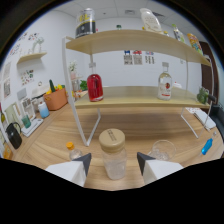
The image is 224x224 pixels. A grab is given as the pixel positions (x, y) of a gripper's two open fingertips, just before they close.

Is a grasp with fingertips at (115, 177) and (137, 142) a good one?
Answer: No

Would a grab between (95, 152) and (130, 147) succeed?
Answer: Yes

